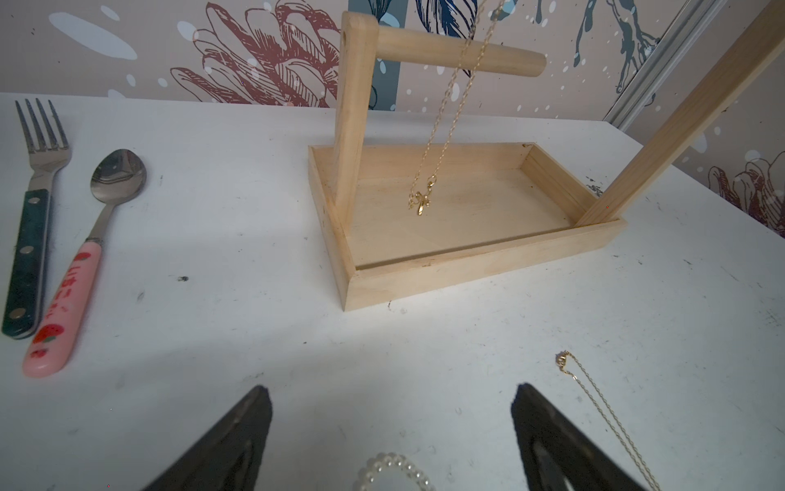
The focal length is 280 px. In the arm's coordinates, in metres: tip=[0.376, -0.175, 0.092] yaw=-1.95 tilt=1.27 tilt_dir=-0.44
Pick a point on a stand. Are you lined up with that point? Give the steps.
Stand: at (467, 272)
Where the gripper would land if lowered straight down: (361, 449)
Offset right in the picture: about 0.078 m
Offset up in the picture: about 0.112 m
Picture right, in the arm's axes = (cos(yaw), sin(yaw)) = (cos(-1.95), sin(-1.95)) = (-0.370, -0.929)
Picture up, in the arm's axes = (-sin(yaw), cos(yaw)) = (0.929, -0.370)
Move = offset right * picture right + offset up * picture up = 0.078 * (-0.370, -0.929) + 0.112 * (0.929, -0.370) = (0.075, -0.114) m
New position = tip + move = (0.376, -0.175) + (0.075, -0.114) = (0.451, -0.289) m
Length of the move = sqrt(0.075^2 + (-0.114)^2) = 0.136 m
Lined up (within 0.02 m)? 0.136 >= 0.02, so no
